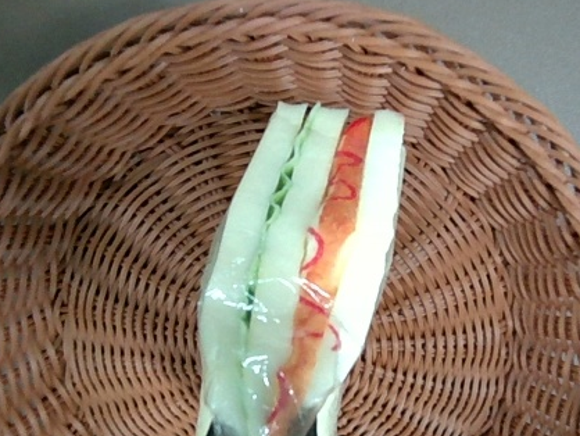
How far into the scene is the surface at [404, 314], counting from the camera? Give it in inches.

9.6 in.

If I'm looking through this camera, how far away is the wrapped sandwich seen at [303, 272]? Give it in inches.

5.9 in.

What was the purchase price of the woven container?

The photograph does not show what it cost, so I cannot tell.

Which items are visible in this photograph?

A wrapped sandwich, a wicker basket and a grey surface

Between the basket seen at [58, 283] and the wrapped sandwich seen at [303, 272], what's the distance? Give it in inches.

6.3 in.

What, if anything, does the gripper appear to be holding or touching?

The wrapped sandwich

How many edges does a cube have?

A cube has twelve edges.

Find the depth of the basket seen at [58, 283]. Give it in inches.

10.3 in.

